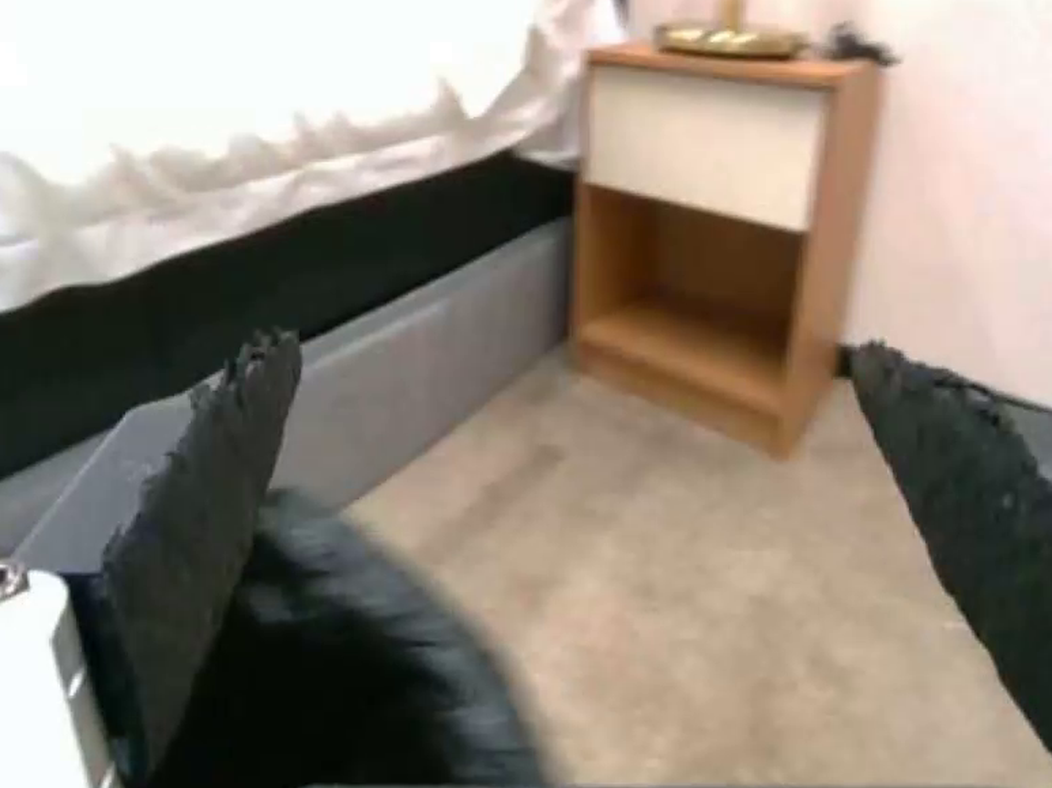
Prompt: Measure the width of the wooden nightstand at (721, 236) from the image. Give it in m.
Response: Around 0.477 m, I'd say.

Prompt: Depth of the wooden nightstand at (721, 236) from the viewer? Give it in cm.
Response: Its depth is about 130.4 cm.

